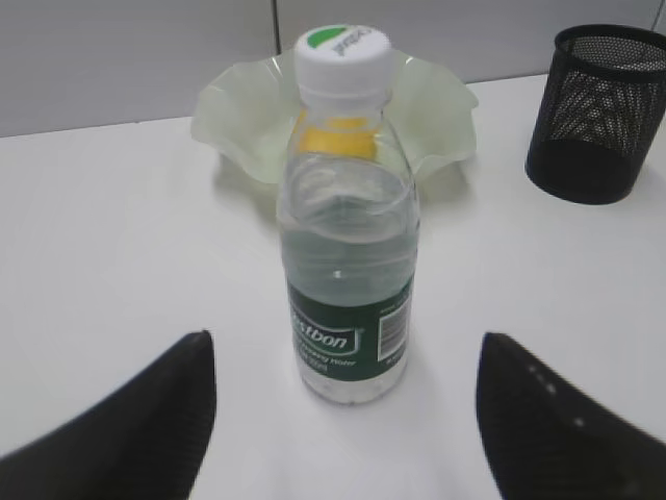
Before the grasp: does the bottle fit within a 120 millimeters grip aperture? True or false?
true
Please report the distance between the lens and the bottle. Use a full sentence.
The photo places the bottle at a depth of 182 millimeters.
